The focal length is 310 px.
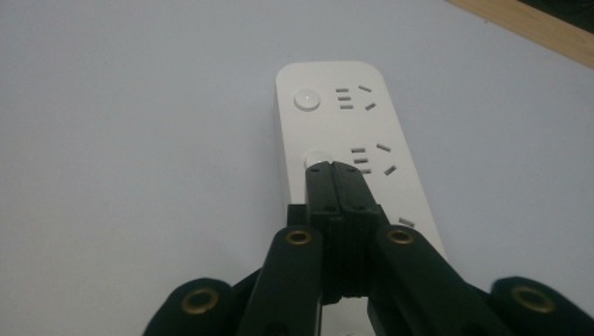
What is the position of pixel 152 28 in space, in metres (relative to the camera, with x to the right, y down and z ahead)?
(-0.112, -0.108, 0.235)

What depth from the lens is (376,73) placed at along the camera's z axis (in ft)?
0.618

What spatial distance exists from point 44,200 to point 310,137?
0.147m

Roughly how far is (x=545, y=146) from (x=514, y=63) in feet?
0.279

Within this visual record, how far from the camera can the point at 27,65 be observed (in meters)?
0.206

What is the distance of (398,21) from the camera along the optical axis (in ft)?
0.885

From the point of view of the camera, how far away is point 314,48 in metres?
0.242

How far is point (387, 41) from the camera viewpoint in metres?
0.255

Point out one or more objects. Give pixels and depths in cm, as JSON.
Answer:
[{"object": "power strip", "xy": [350, 132], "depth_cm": 16.4}]

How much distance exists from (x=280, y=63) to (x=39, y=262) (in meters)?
0.188

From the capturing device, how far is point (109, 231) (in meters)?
0.158

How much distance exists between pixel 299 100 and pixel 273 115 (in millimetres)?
31

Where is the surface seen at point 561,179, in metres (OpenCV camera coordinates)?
(0.178, 0.008, 0.203)

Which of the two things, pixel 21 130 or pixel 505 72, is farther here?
pixel 505 72

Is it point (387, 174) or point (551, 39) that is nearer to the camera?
point (387, 174)

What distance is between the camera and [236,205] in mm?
172

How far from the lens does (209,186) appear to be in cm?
17.6

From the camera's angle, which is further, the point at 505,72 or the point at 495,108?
the point at 505,72
